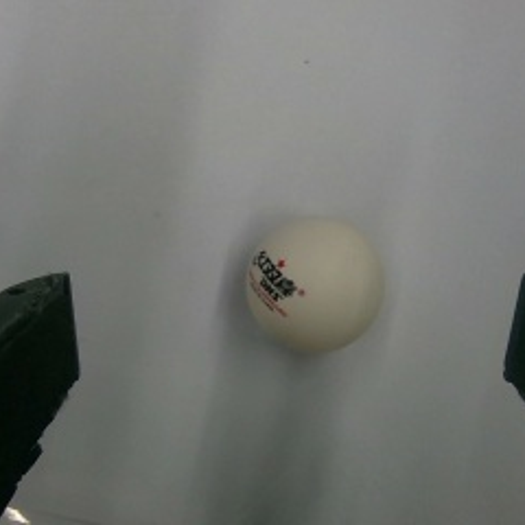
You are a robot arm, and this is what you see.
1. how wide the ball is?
3.7 cm
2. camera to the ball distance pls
12.1 cm
